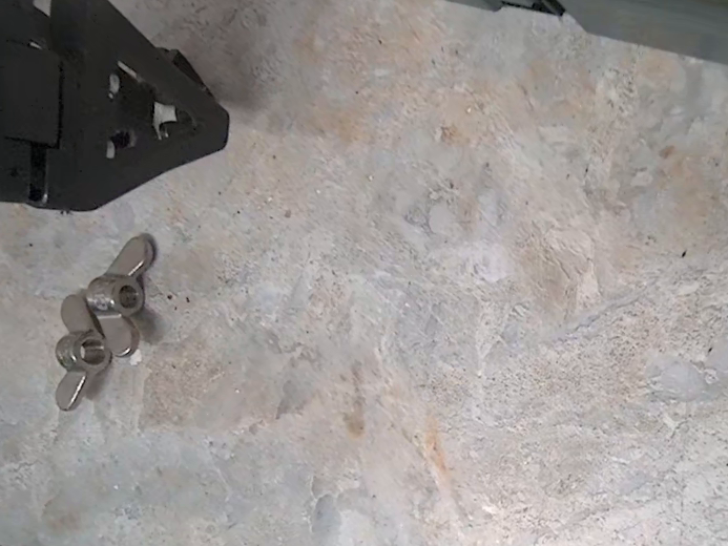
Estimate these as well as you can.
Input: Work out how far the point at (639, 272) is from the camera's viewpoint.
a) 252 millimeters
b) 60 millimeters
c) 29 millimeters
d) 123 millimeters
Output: a
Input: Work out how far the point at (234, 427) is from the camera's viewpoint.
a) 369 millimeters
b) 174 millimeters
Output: a
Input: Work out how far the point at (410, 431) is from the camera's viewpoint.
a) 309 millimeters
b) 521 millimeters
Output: a
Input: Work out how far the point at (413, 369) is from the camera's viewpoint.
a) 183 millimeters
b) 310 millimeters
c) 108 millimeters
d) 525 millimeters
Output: b
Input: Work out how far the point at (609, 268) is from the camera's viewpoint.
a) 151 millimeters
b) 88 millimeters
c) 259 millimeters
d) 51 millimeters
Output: c
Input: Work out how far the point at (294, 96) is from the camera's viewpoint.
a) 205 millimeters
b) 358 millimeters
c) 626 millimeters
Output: b
